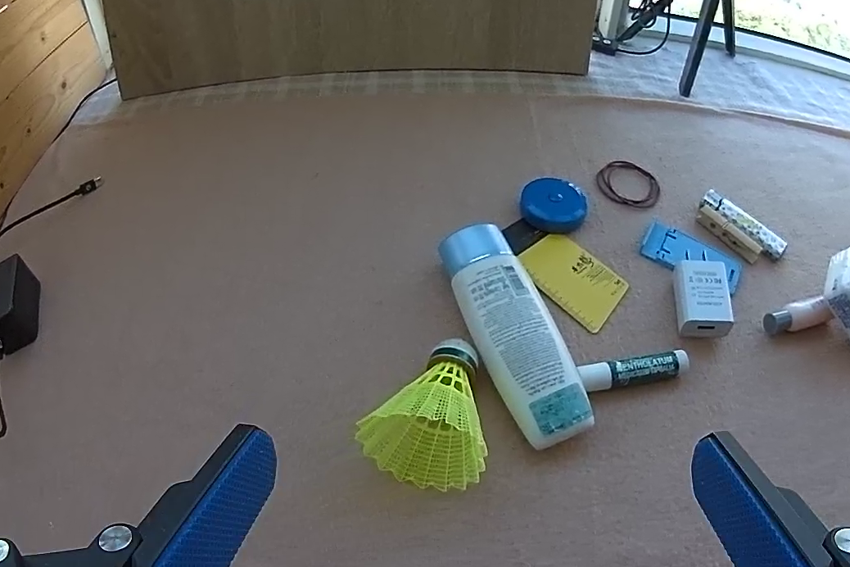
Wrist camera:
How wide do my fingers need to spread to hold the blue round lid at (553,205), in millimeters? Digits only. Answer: 51
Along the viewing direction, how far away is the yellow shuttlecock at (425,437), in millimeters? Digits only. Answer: 220
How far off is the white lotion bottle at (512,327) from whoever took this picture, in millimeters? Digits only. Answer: 277
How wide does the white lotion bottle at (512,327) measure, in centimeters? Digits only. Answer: 4.5
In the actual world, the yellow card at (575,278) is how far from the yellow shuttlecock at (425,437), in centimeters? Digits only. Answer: 16.2
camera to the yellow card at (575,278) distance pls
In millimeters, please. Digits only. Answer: 335
